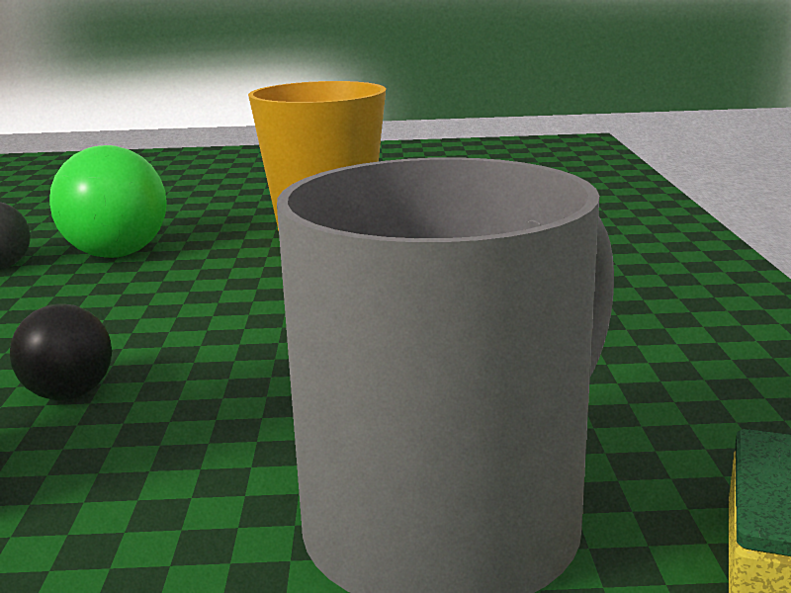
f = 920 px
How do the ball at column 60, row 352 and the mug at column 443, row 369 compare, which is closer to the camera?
the mug

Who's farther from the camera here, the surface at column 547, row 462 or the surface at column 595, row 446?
the surface at column 595, row 446

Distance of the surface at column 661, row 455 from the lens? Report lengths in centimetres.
33.2 cm

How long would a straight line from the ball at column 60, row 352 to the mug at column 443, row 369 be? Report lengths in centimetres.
19.6 cm

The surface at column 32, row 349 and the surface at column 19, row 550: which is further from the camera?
the surface at column 32, row 349

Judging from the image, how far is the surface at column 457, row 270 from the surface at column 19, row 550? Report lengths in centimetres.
17.3 cm

